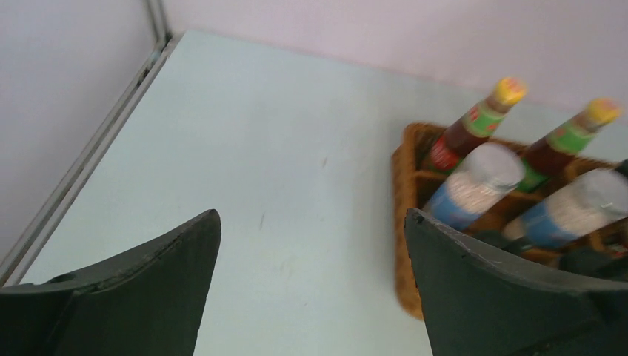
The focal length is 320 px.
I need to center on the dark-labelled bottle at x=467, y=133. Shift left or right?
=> right
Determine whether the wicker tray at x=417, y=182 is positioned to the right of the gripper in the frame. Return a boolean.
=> true
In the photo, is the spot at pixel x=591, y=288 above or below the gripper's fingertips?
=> below
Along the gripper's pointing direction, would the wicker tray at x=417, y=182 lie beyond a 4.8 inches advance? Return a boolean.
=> true
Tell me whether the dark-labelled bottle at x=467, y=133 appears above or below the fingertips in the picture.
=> above
